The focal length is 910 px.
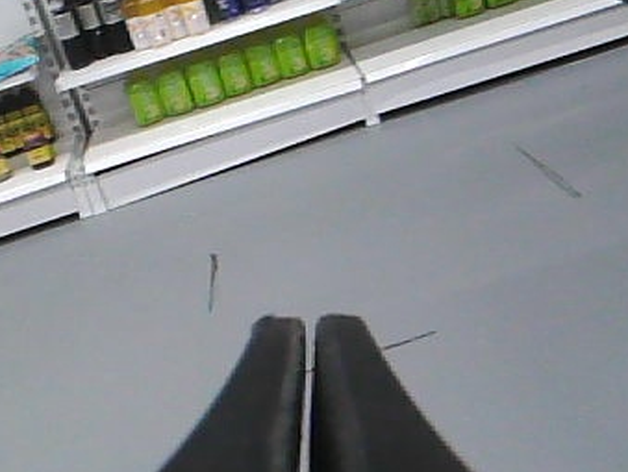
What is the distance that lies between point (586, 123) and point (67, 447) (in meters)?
1.52

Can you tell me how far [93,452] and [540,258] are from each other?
37.84 inches

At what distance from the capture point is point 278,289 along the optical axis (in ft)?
6.91

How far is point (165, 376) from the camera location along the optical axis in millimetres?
1927

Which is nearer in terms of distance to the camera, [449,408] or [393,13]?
[449,408]

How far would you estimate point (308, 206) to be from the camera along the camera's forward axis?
8.058ft

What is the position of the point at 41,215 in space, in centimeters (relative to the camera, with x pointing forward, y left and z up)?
(281.5, 83.7, 6.3)

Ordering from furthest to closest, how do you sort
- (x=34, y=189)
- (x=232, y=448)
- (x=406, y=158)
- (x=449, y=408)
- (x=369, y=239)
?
(x=34, y=189) → (x=406, y=158) → (x=369, y=239) → (x=449, y=408) → (x=232, y=448)

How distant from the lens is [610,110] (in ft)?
8.03

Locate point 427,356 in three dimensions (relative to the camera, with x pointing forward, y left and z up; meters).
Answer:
(1.727, -0.208, -0.223)

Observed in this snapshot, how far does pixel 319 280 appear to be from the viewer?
208.8cm

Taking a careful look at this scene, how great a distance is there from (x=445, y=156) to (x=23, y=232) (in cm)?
133.7

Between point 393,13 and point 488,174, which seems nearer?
point 488,174

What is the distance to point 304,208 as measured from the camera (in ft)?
8.04

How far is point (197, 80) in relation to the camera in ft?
9.49

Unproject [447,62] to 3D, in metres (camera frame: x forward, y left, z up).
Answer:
(2.790, -0.409, 0.535)

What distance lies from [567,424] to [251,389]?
146.0 cm

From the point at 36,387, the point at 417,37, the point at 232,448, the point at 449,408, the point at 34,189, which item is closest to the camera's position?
the point at 232,448

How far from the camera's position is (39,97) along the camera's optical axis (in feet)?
10.00

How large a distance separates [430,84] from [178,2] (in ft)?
2.65

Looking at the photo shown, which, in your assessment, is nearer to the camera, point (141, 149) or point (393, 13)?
point (141, 149)

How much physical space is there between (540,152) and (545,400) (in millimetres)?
954

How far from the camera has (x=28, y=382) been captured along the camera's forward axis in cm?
206.8
